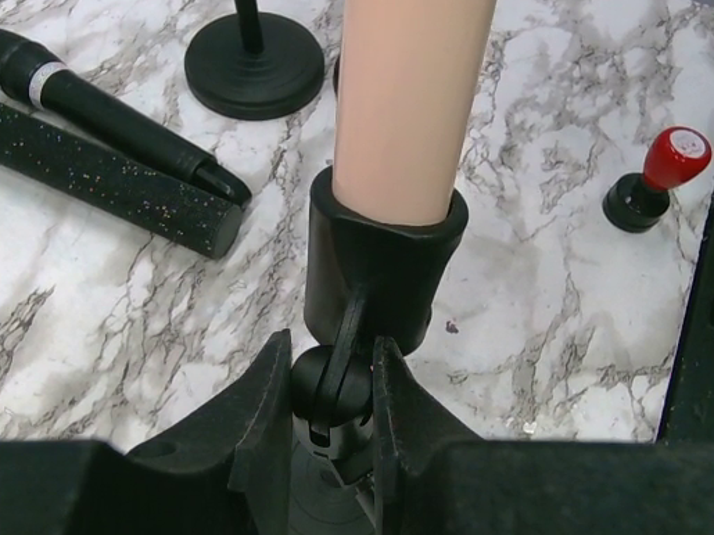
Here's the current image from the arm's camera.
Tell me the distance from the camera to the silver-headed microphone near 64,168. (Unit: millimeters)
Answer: 349
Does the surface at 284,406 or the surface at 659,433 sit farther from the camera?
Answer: surface at 659,433
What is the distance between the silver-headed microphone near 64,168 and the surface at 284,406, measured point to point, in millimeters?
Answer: 322
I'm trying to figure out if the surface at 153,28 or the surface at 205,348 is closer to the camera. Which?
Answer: surface at 205,348
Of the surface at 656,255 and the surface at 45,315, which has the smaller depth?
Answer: surface at 45,315
